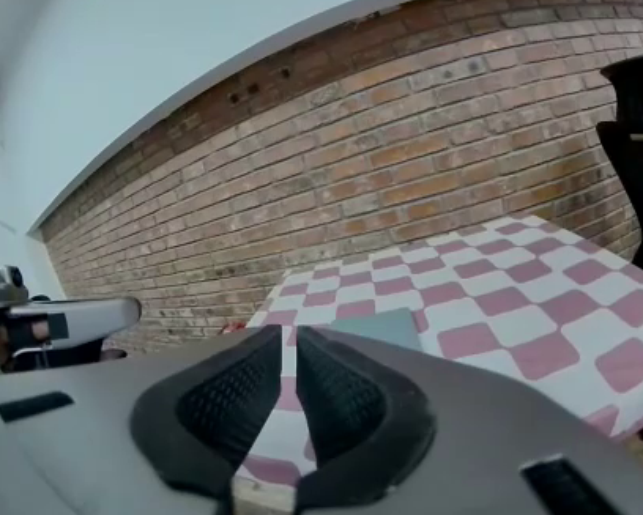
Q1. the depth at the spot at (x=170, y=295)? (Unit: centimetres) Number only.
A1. 103.9

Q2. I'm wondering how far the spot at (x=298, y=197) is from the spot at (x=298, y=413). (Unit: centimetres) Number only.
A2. 58.7

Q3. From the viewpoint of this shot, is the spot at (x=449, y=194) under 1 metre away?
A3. Yep

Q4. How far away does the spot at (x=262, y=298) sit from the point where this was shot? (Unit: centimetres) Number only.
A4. 91.7

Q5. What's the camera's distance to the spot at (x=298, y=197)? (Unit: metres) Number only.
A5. 0.735

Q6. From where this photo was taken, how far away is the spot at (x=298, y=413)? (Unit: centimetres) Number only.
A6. 31.5

